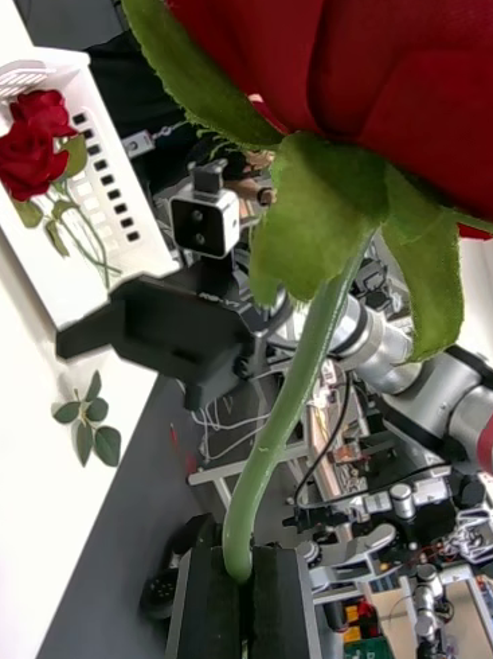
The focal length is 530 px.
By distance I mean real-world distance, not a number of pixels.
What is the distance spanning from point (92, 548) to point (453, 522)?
1.401 m

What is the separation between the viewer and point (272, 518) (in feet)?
13.655

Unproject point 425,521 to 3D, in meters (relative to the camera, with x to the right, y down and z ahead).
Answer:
(0.729, 0.780, 2.183)

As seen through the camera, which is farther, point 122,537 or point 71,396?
point 122,537

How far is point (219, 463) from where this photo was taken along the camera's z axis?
11.225 feet

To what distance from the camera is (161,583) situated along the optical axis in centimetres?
219.1

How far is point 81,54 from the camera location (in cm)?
74.6

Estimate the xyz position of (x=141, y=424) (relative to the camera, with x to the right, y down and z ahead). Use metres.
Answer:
(-0.517, 0.465, 2.634)

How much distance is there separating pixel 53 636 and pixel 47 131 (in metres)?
1.588

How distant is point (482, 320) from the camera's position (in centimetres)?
580.1

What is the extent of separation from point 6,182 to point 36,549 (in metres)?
0.425

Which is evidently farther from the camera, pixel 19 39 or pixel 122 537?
pixel 122 537

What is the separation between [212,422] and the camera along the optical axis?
3566 millimetres

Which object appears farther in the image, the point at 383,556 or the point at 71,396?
the point at 383,556

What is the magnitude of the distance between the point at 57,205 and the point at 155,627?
2012 mm

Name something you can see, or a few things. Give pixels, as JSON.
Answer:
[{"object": "big bloom", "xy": [371, 18]}]

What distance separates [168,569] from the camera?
2.285 metres

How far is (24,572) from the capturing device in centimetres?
52.1
